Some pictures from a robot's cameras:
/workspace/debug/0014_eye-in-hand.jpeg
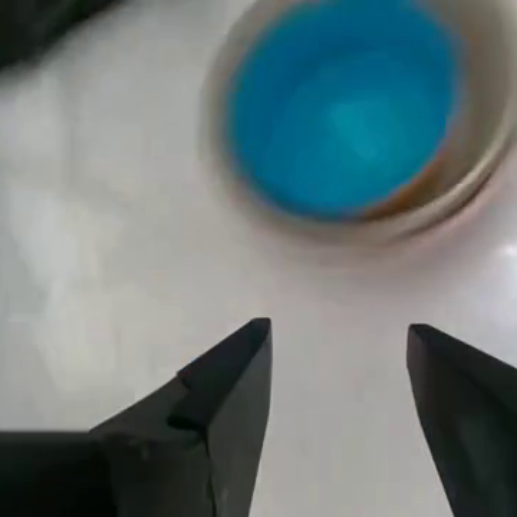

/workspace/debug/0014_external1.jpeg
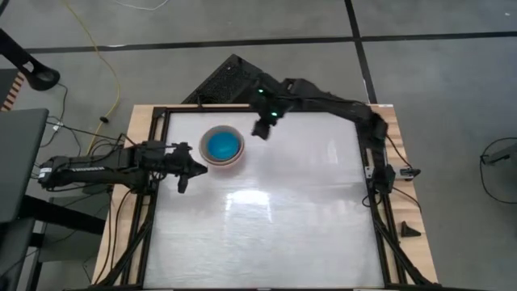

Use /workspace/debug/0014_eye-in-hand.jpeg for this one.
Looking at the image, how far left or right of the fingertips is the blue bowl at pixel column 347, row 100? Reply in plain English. Maybe 2.2 centimeters to the right.
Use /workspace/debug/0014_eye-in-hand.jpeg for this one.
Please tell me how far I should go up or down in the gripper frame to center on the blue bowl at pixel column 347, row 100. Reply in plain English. 4.8 centimeters up.
